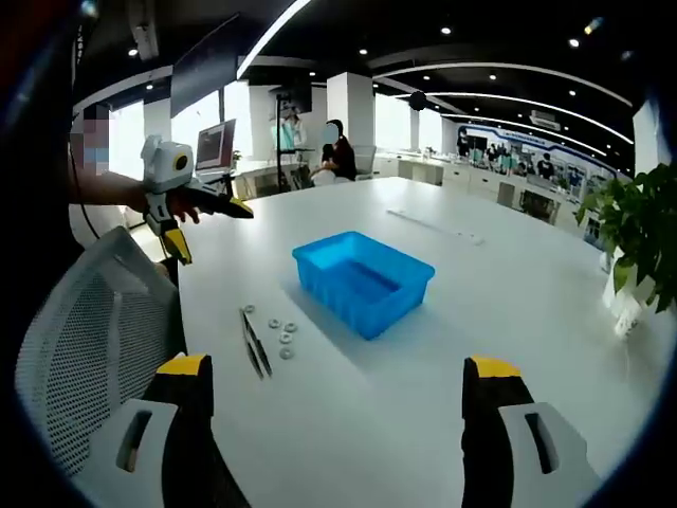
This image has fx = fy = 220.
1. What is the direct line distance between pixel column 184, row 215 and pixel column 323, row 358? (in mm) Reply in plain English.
Measured point to point, pixel column 184, row 215 and pixel column 323, row 358 are 304 millimetres apart.
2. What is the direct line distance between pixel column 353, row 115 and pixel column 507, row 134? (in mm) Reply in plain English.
Measured point to point, pixel column 353, row 115 and pixel column 507, row 134 are 3823 millimetres apart.
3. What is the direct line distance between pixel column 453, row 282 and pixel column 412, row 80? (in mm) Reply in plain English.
Measured point to point, pixel column 453, row 282 and pixel column 412, row 80 are 5282 millimetres apart.
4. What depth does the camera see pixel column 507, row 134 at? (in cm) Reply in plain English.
From the viewpoint of this photo, pixel column 507, row 134 is 372.0 centimetres away.
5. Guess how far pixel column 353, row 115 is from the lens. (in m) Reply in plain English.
Pixel column 353, row 115 appears at a camera distance of 3.623 metres.
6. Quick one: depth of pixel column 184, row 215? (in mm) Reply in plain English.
Along the camera's viewing axis, pixel column 184, row 215 is 295 millimetres out.
